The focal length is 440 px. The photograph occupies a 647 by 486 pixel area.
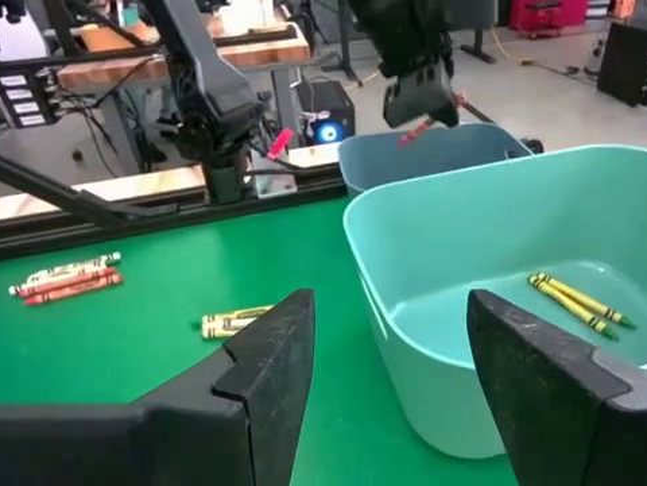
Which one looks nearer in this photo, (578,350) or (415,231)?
(578,350)

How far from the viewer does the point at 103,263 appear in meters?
0.505

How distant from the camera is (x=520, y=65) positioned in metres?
3.799

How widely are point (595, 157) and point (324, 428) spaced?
31.7 cm

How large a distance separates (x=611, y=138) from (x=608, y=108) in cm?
51.6

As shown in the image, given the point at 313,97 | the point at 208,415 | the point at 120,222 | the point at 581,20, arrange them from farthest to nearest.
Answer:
the point at 581,20 → the point at 313,97 → the point at 120,222 → the point at 208,415

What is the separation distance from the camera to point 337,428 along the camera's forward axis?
0.311m

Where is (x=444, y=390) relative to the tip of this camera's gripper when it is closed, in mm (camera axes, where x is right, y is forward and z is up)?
(43, 115, -59)

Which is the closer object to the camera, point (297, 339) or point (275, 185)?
point (297, 339)

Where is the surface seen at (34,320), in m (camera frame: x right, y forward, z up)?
(-0.282, 0.453, -0.076)

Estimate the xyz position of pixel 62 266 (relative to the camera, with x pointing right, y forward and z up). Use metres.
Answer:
(-0.288, 0.511, -0.026)

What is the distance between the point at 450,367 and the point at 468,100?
3355 millimetres

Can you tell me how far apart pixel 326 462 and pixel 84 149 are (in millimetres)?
2520

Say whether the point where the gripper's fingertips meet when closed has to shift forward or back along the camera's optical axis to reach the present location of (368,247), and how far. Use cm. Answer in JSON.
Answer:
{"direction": "forward", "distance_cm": 23.6}

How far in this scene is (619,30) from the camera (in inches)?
108.69

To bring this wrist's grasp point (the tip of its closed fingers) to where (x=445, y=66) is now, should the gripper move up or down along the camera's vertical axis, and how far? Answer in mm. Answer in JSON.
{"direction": "up", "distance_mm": 174}

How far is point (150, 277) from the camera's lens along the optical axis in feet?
1.602

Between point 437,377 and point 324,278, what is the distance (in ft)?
0.795

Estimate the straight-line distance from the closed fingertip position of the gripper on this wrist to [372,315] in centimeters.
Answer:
19.4

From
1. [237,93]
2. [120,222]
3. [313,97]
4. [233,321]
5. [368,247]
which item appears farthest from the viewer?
[313,97]

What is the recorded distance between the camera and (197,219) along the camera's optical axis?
1.858 ft

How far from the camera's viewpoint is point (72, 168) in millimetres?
2322

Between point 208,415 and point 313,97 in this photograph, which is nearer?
point 208,415

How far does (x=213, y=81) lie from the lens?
19.10 inches

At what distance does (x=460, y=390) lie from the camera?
21.6 centimetres

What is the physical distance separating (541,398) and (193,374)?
2.25 inches

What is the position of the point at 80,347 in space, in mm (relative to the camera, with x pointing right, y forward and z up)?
(-218, 414, -94)
